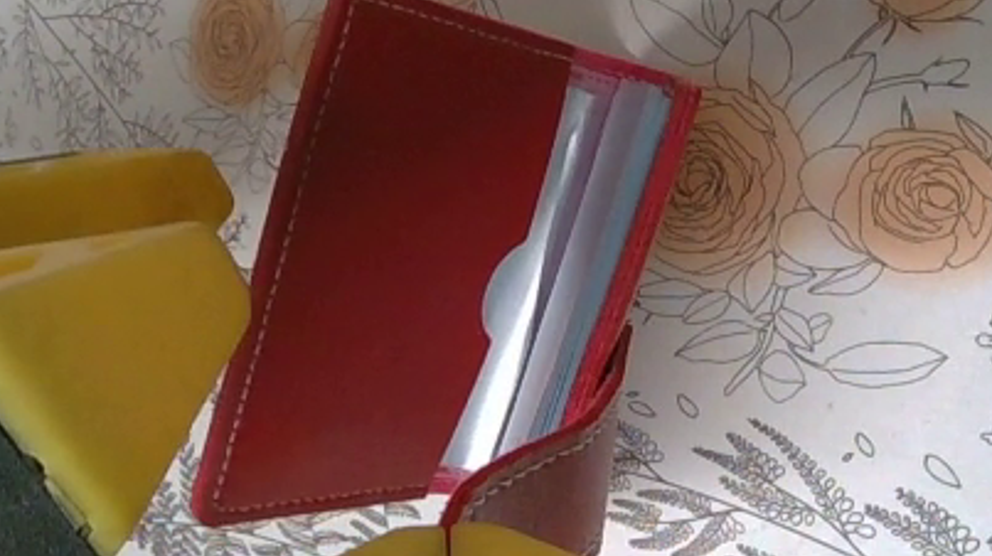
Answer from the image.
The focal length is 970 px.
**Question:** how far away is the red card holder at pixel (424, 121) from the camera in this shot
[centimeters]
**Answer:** Approximately 17.3 centimeters

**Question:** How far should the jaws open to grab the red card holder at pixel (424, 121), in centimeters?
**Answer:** Approximately 7.2 centimeters

